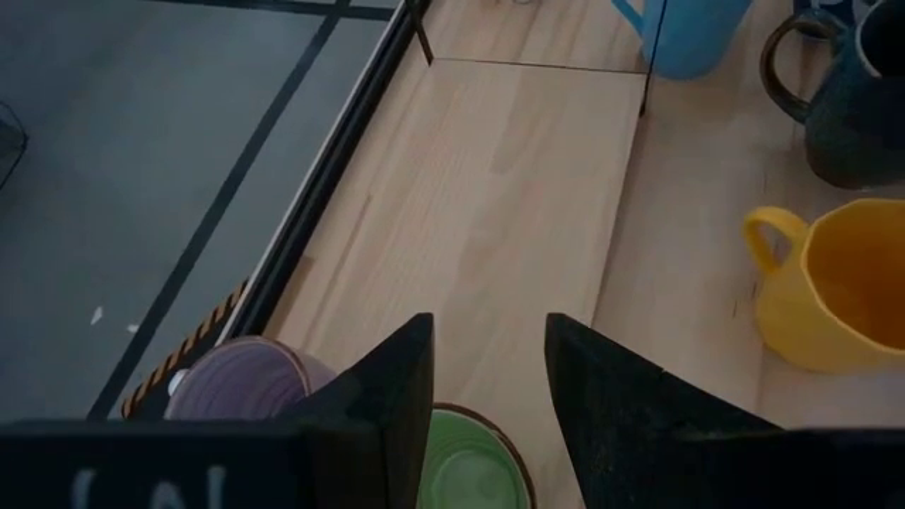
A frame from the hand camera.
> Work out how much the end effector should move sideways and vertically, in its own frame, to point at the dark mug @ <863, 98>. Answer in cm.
24 cm to the right, 5 cm up
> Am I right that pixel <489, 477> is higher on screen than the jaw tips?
no
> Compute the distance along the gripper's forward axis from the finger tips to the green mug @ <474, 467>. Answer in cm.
12 cm
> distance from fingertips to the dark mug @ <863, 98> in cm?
31 cm
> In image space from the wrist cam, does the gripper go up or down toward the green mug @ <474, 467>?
down
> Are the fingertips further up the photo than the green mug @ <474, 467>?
yes
